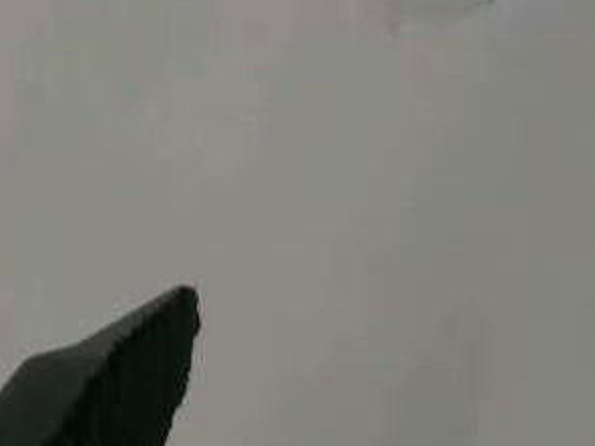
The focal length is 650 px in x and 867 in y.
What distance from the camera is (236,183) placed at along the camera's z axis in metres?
0.395

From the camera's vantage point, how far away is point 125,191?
0.405 meters

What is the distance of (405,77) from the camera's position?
37.3 centimetres

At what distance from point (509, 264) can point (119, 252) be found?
0.770ft

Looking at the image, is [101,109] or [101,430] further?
[101,109]

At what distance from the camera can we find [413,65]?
1.217 ft

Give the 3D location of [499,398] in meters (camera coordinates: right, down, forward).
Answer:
(0.127, 0.082, 0.391)

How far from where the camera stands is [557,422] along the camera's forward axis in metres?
0.387

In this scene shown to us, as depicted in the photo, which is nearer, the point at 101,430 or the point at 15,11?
the point at 101,430

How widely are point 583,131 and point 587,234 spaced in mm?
46

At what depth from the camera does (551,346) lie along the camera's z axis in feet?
1.252

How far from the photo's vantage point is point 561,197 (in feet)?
1.210

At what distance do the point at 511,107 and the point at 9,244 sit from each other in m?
0.305

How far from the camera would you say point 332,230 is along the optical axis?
1.282ft

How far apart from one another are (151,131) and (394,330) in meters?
0.167

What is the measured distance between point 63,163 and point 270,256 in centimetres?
12.6

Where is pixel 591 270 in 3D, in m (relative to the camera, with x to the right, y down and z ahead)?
(0.177, 0.020, 0.372)

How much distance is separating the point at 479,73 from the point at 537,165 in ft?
0.174

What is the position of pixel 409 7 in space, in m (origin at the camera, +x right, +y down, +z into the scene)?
(0.063, -0.090, 0.367)

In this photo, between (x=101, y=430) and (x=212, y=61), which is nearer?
(x=101, y=430)

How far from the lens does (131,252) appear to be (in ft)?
1.346
